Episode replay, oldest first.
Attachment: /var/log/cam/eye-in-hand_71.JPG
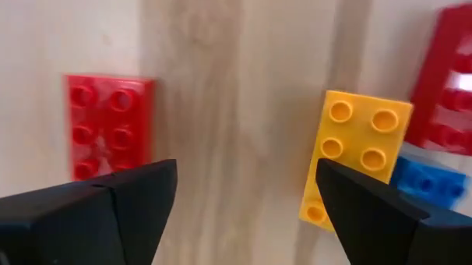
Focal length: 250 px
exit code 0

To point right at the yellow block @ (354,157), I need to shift five centimetres to the right and one centimetre up.
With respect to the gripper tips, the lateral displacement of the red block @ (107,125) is six centimetres to the left.
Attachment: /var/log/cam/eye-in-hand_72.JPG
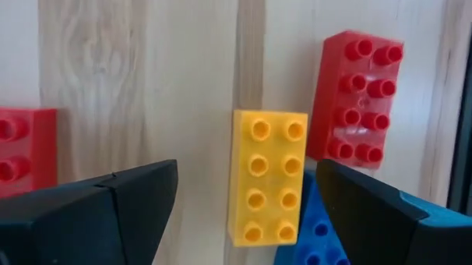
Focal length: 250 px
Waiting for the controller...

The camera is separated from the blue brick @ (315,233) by twelve centimetres.
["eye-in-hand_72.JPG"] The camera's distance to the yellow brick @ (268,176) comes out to eleven centimetres.
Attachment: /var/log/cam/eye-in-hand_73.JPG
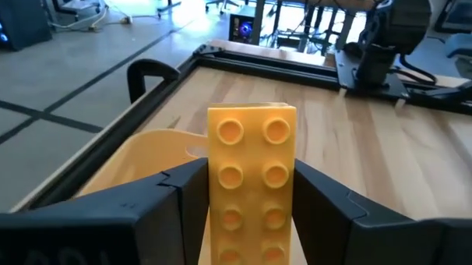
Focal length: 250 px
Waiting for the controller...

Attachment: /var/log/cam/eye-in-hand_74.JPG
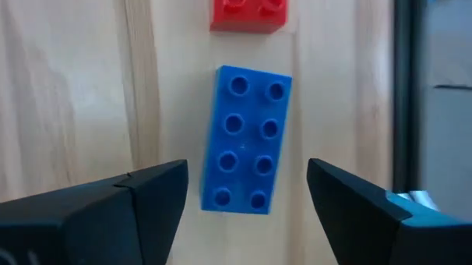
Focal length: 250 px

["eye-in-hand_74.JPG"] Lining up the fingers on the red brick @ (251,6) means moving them zero centimetres to the right and seven centimetres up.
